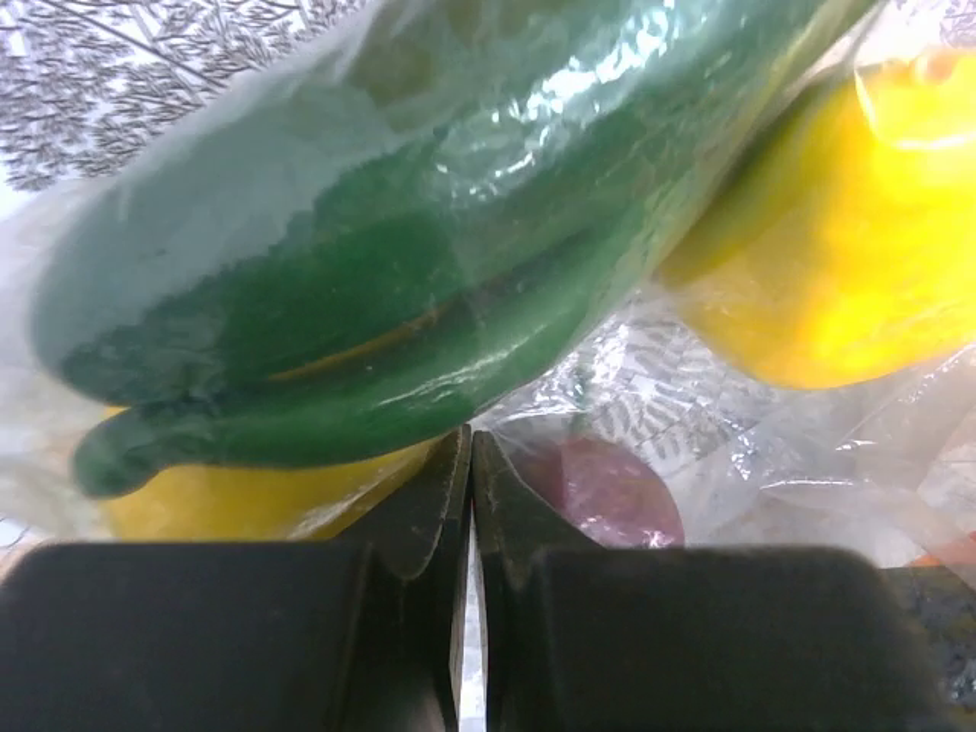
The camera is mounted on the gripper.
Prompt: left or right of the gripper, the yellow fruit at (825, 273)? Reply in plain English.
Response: Looks like right.

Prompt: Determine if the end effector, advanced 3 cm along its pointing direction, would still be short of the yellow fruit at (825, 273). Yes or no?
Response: No

